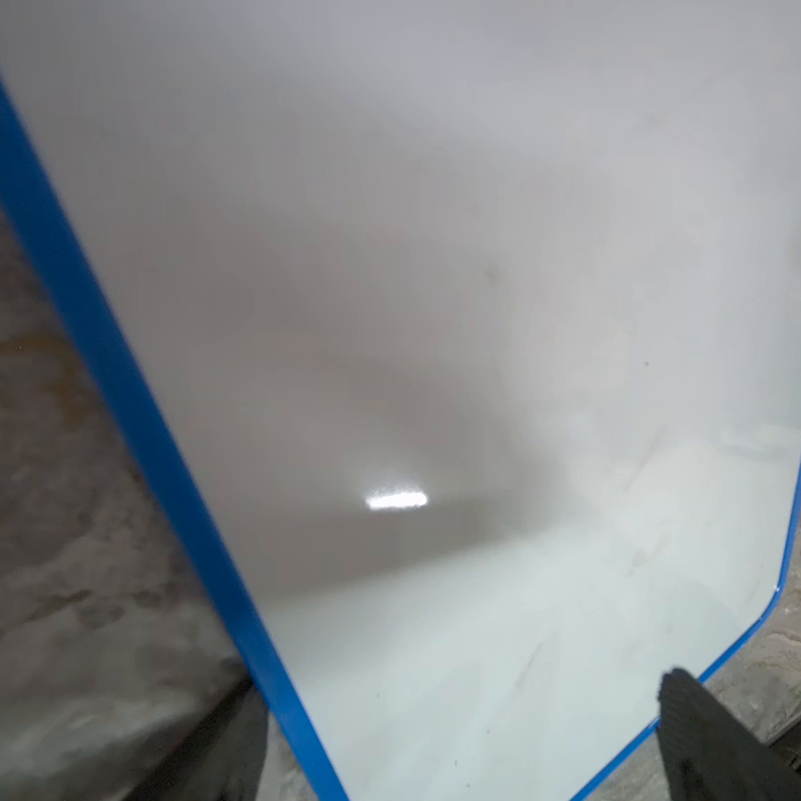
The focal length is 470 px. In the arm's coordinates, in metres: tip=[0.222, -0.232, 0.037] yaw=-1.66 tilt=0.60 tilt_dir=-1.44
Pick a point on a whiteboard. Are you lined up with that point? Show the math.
Whiteboard: at (460, 238)
Where the gripper would land if it went straight down: (416, 626)
Offset right in the image ≈ 0.009 m
Offset up in the image ≈ 0.081 m
Image right, in the arm's axes = (cos(yaw), sin(yaw)) = (cos(-1.66), sin(-1.66)) = (-0.089, -0.996)
Image up, in the arm's axes = (-sin(yaw), cos(yaw)) = (0.996, -0.089)
Move = offset right × image right + offset up × image up = 0.009 × (-0.089, -0.996) + 0.081 × (0.996, -0.089) = (0.080, -0.016) m
Target = tip + move = (0.222, -0.232) + (0.080, -0.016) = (0.302, -0.248) m
Distance to move = √(0.080² + (-0.016)²) = 0.082 m
Lined up (within 0.02 m)? 0.082 ≥ 0.02, so no
